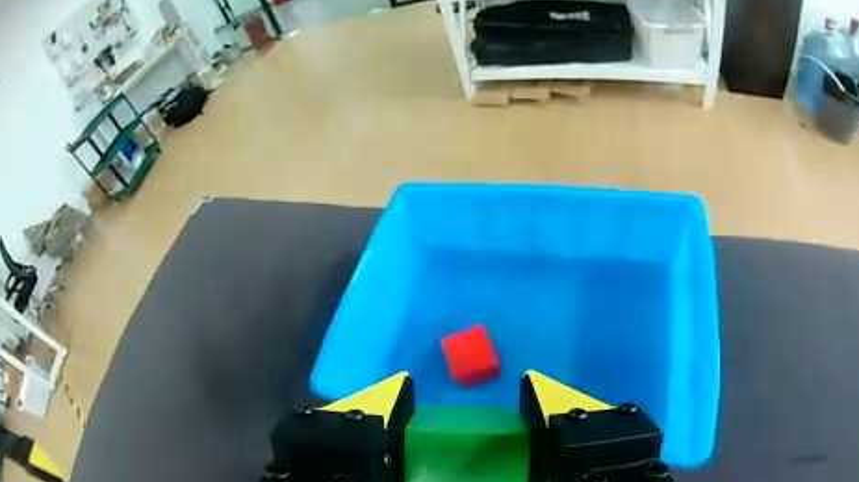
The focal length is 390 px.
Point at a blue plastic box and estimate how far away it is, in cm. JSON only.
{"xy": [589, 282], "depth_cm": 29.1}
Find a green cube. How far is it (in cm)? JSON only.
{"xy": [466, 453], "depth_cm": 9.4}
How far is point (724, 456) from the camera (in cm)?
18.9
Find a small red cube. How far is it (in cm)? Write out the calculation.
Location: (470, 353)
Edges: (461, 332), (480, 383)
Apparent span = sqrt((480 - 461)^2 + (383 - 332)^2) = 54 px
True span: about 3.6 cm
Depth = focal length * true span / apparent span = 390 * 3.6 / 54 = 26.0 cm
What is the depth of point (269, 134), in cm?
203.5
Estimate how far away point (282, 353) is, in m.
0.32
